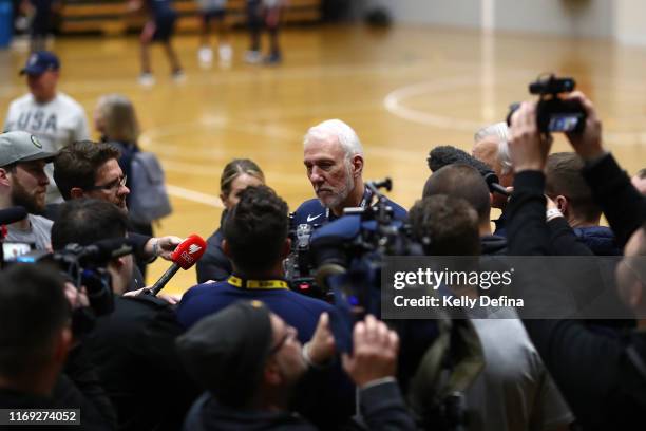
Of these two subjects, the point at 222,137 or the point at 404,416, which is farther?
the point at 222,137

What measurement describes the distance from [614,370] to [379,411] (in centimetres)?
73

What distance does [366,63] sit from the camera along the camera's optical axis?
2403 centimetres

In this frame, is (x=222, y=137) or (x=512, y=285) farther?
(x=222, y=137)

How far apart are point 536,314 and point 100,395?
1512 mm

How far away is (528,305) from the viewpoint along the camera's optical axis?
375 cm

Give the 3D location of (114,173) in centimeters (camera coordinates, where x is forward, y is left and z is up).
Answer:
(596, 110, 22)

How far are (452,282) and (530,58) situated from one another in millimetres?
20402

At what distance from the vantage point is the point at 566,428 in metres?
4.47

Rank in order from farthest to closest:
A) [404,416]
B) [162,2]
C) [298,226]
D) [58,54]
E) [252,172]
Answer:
1. [58,54]
2. [162,2]
3. [252,172]
4. [298,226]
5. [404,416]

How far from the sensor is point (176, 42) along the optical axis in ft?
92.4

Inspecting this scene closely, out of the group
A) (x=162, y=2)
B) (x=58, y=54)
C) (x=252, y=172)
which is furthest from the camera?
(x=58, y=54)

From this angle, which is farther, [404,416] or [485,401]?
[485,401]

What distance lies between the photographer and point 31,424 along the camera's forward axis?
136 inches

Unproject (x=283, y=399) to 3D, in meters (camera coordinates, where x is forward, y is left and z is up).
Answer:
(3.51, 0.12, -0.57)

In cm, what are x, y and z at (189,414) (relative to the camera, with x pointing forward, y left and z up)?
(360, 43, -63)

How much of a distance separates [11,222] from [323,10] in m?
28.2

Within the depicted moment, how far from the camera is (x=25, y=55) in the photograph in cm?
2589

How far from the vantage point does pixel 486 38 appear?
27828mm

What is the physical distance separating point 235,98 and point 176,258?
49.5 feet

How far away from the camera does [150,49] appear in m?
26.9

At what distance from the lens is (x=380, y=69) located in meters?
23.3

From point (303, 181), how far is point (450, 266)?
32.1ft
